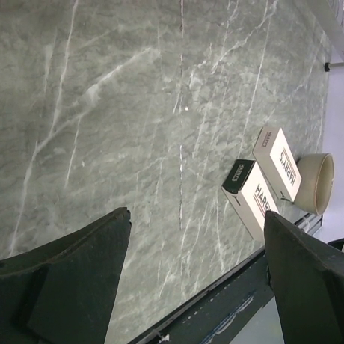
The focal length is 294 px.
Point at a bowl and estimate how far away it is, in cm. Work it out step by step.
Location: (314, 179)
Edges: (312, 213), (316, 153)
Span in pixels = sqrt((316 - 312)^2 + (213 - 153)^2) = 60 px
Physical span: about 13.6 cm
Distance = focal length * physical span / span in pixels = 294 * 13.6 / 60 = 66.6 cm
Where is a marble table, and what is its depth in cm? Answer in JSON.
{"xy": [120, 112], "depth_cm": 27.0}
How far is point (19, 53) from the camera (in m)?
0.198
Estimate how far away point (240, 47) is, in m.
0.417
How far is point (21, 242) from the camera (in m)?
0.217
